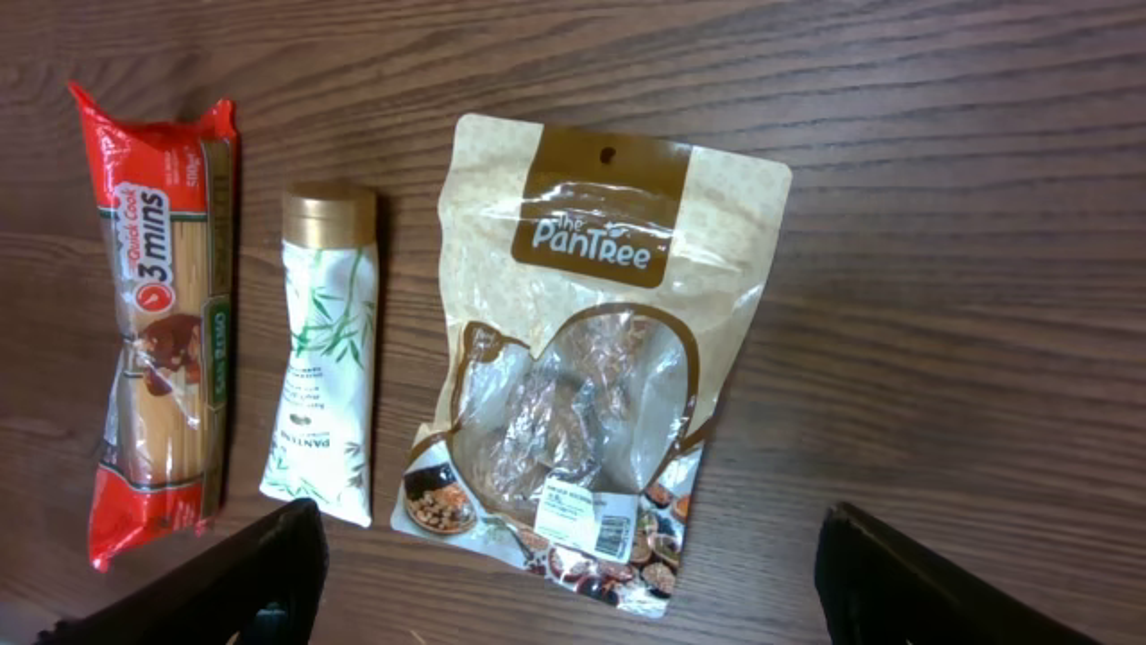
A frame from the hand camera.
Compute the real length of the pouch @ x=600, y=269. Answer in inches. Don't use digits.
nine inches
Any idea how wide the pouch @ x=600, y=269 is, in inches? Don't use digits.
six inches
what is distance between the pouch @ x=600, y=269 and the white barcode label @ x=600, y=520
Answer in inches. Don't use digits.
five inches
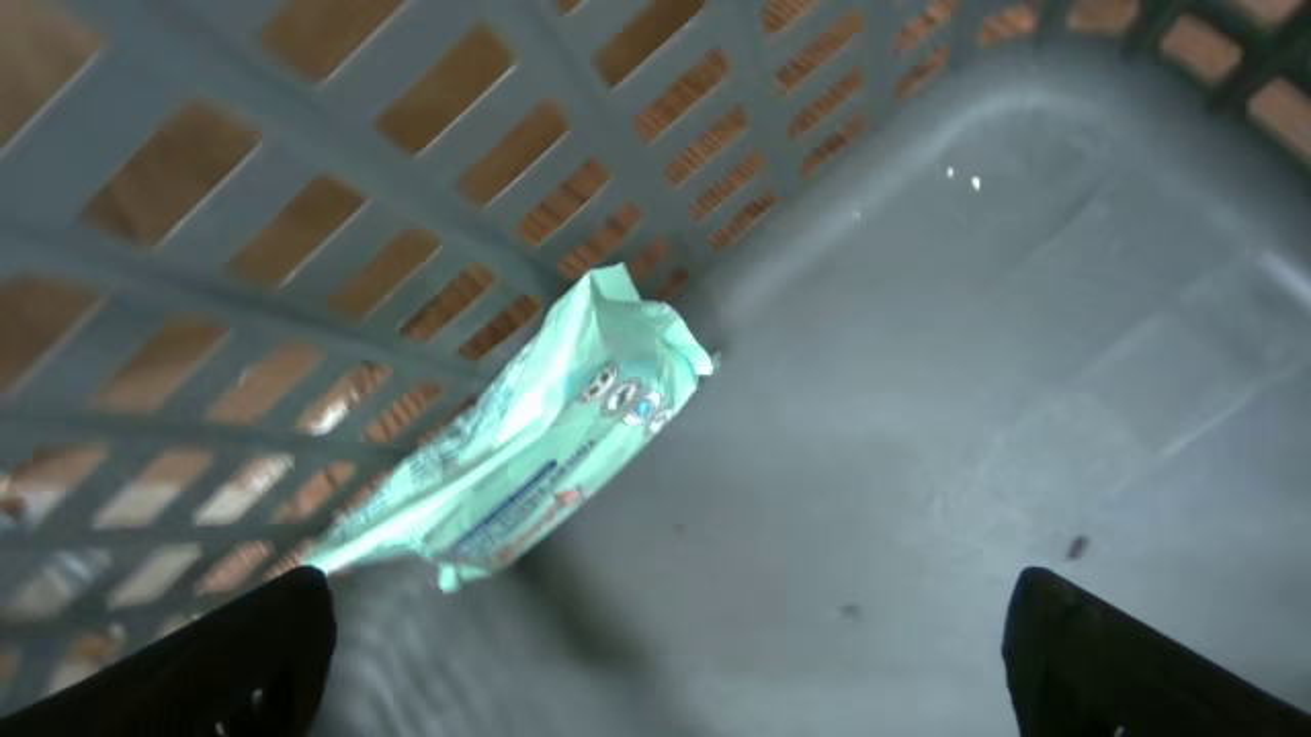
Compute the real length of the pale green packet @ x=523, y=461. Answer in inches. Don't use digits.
four inches
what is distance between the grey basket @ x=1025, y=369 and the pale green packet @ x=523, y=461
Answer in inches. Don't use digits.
six inches
